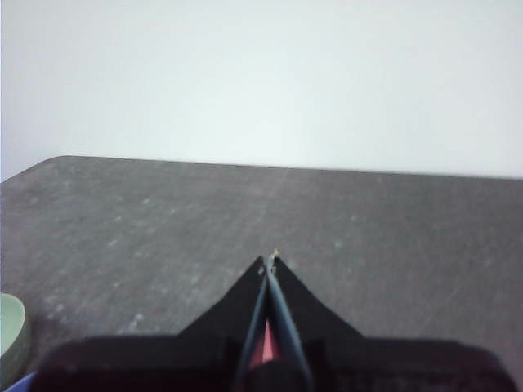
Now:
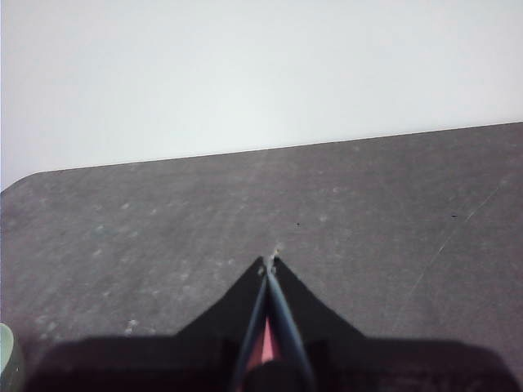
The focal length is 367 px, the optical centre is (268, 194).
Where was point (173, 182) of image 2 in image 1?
[195, 185]
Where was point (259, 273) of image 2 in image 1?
on the gripper
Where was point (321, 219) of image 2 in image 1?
[336, 244]
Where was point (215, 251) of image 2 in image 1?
[227, 260]
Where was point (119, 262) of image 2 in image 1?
[133, 255]
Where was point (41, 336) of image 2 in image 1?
[48, 316]
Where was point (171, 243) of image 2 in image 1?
[185, 245]
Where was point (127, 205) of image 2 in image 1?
[147, 201]
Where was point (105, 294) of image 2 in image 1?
[116, 284]
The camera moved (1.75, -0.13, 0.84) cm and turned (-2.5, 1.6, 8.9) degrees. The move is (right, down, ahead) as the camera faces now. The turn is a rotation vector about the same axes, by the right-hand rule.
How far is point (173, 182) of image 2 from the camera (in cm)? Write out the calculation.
In image 1: (195, 185)
Lens distortion: small
With the camera's turn undone = (195, 185) rotated by (2.5, -1.6, -8.9) degrees = (182, 181)
Disparity in x = 182 − 173 = 9 px, too small to triangulate
Depth by eye ≈ 78.2 cm
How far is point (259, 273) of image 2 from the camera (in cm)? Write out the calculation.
In image 1: it moves with the camera, so can't triangulate
Depth by eye ≈ 11.3 cm
